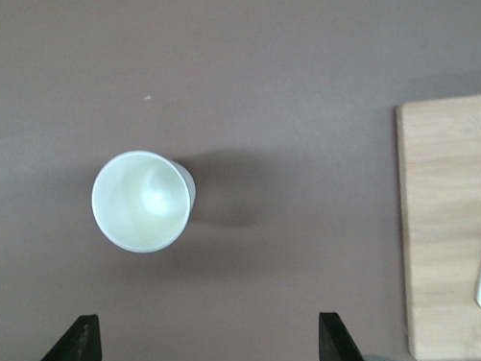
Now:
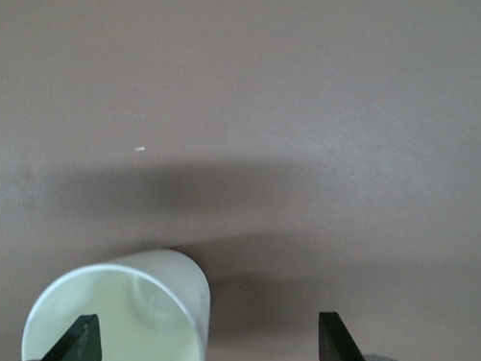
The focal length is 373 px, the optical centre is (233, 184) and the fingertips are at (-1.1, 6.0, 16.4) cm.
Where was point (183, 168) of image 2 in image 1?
[175, 109]
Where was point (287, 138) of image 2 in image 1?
[241, 87]
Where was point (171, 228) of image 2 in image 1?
[168, 147]
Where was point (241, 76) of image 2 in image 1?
[210, 48]
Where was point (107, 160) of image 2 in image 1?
[126, 105]
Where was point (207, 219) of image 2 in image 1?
[191, 140]
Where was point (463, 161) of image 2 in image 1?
[350, 98]
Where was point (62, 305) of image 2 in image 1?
[107, 190]
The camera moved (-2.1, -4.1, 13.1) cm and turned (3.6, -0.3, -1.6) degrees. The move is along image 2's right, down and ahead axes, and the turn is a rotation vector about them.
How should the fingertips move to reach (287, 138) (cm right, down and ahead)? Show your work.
Same point in image 1: (241, 87)
Lens distortion: small
With the camera's turn undone = (241, 87) rotated by (-3.6, 0.3, 1.6) degrees = (245, 112)
Parallax in x = 245 - 287 = -42 px
Pixels from centre = 245 - 233 = 12 px
Depth = (focal length · move right - pixels from centre · move ahead) / parallax = (373 · (-2.1) - 12 · 13.1) / (-42) = (-783.3 - 157.2) / (-42) = -940.5 / (-42) = 22.4 cm
Right of the camera = (x - centre x) · depth / focal length = (287 - 233) · 22.4 / 373 = 3.2 cm
Down from the camera = (y - centre y) · depth / focal length = (138 - 184) · 22.4 / 373 = -2.8 cm
From the fingertips = (right, down, depth) - fingertips = (3.2, -2.8, 22.4) - (-1.1, 6.0, 16.4) = (4.3, -8.8, 6.0) cm
Between the fingers? no
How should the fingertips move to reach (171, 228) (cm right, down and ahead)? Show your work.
Same point in image 1: (168, 147)
Lens distortion: small
With the camera's turn undone = (168, 147) rotated by (-3.6, 0.3, 1.6) degrees = (171, 169)
Parallax in y = 169 - 228 = -59 px
Pixels from centre = 169 - 184 = -15 px
Depth = (focal length · move down - pixels from centre · move ahead) / parallax = (373 · (-4.1) - (-15) · 13.1) / (-59) = (-1529.3 - (-196.5)) / (-59) = -1332.8 / (-59) = 22.6 cm
Right of the camera = (x - centre x) · depth / focal length = (171 - 233) · 22.6 / 373 = -3.8 cm
Down from the camera = (y - centre y) · depth / focal length = (228 - 184) · 22.6 / 373 = 2.7 cm
From the fingertips = (right, down, depth) - fingertips = (-3.8, 2.7, 22.6) - (-1.1, 6.0, 16.4) = (-2.7, -3.3, 6.2) cm
Between the fingers? no
